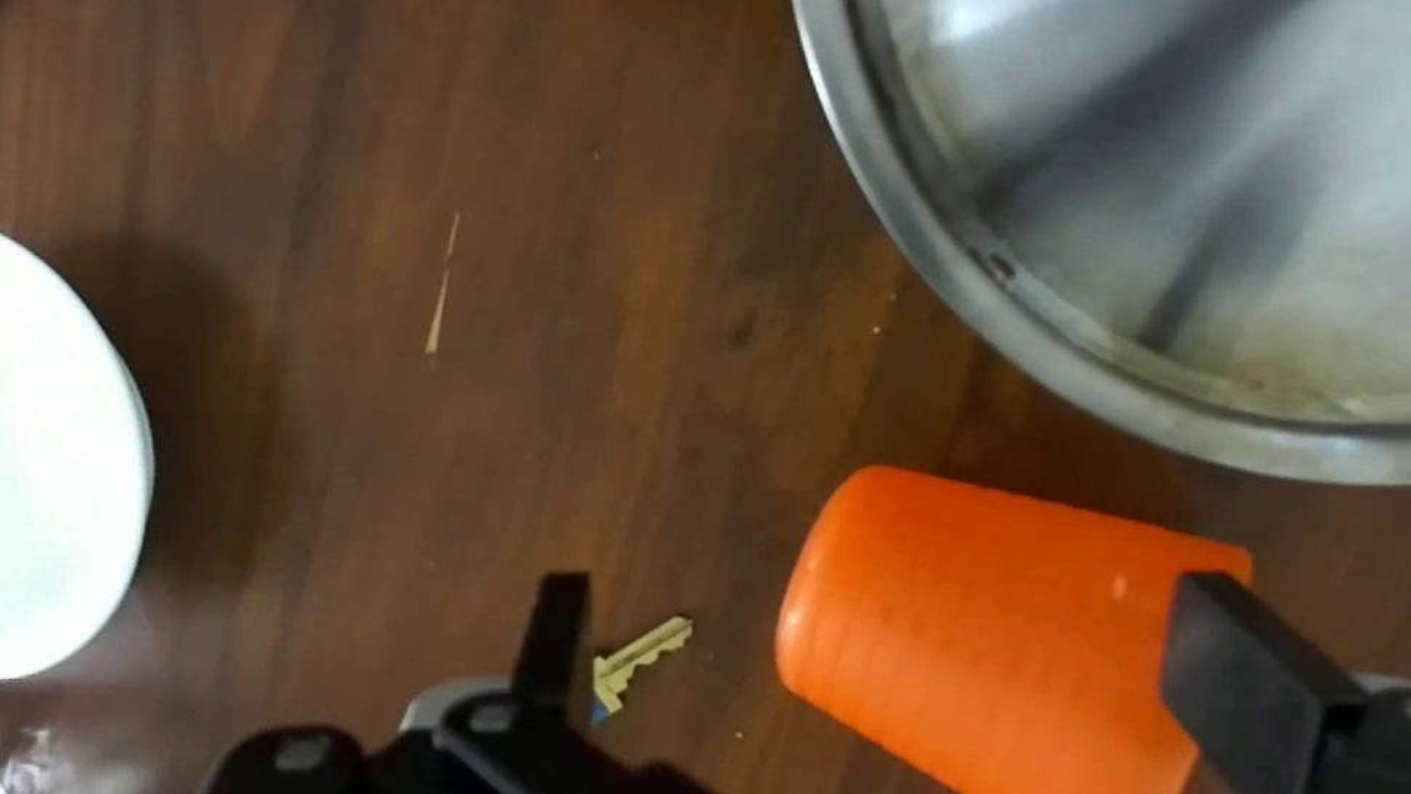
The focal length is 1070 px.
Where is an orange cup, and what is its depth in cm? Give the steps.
Location: (974, 598)
Opposite edges: (956, 791), (1042, 501)
Size in pixels = √((1042 − 956)² + (791 − 501)²) = 302 px
True size ≈ 6.5 cm
Distance from the camera = focal length × true size ÷ size in pixels = 1070 × 6.5 ÷ 302 = 23.0 cm
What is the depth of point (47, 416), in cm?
33.5
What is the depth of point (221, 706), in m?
0.348
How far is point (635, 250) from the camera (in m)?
0.287
